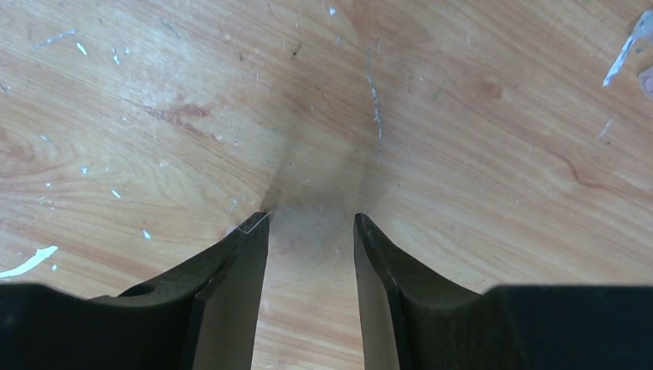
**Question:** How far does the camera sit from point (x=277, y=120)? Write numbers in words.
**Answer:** Thirteen centimetres.

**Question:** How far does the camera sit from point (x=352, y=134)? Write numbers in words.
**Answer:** Fourteen centimetres.

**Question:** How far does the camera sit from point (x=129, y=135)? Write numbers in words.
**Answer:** Thirteen centimetres.

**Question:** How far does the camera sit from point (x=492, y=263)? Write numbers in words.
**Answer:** Seventeen centimetres.

